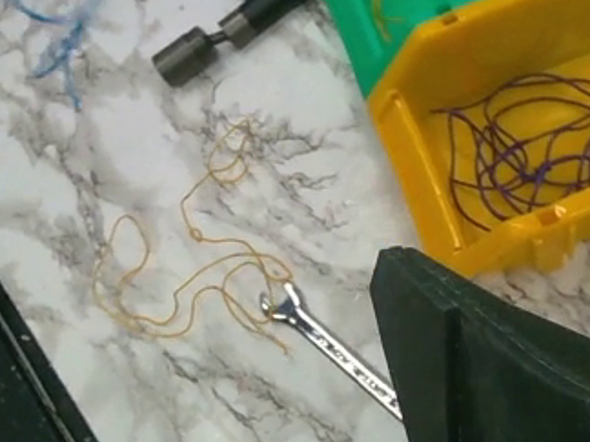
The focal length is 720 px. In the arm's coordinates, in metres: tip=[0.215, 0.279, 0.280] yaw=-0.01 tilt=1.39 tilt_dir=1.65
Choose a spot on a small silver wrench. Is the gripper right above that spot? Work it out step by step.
Small silver wrench: at (290, 311)
Going straight down, the gripper lands at: (410, 435)
Gap right in the image ≈ -0.058 m
Gap up in the image ≈ 0.071 m
Image right, in the arm's axes = (cos(yaw), sin(yaw)) = (cos(-0.01), sin(-0.01)) = (1.000, -0.010)
Image up, in the arm's axes = (-sin(yaw), cos(yaw)) = (0.010, 1.000)
Move = gap right × image right + gap up × image up = -0.058 × (1.000, -0.010) + 0.071 × (0.010, 1.000) = (-0.057, 0.072) m
Goal = tip + move = (0.215, 0.279) + (-0.057, 0.072) = (0.158, 0.351) m
Length of the move = √((-0.057)² + 0.072²) = 0.092 m
Lined up (within 0.02 m)? 0.092 ≥ 0.02, so no
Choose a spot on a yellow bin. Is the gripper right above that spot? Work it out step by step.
Yellow bin: at (565, 20)
Going straight down, the gripper lands at: (410, 435)
Gap right in the image ≈ 0.116 m
Gap up in the image ≈ 0.187 m
Image right, in the arm's axes = (cos(yaw), sin(yaw)) = (cos(-0.01), sin(-0.01)) = (1.000, -0.010)
Image up, in the arm's axes = (-sin(yaw), cos(yaw)) = (0.010, 1.000)
Move = gap right × image right + gap up × image up = 0.116 × (1.000, -0.010) + 0.187 × (0.010, 1.000) = (0.118, 0.186) m
Goal = tip + move = (0.215, 0.279) + (0.118, 0.186) = (0.333, 0.465) m
Length of the move = √(0.118² + 0.186²) = 0.220 m
Lined up (within 0.02 m)? 0.220 ≥ 0.02, so no
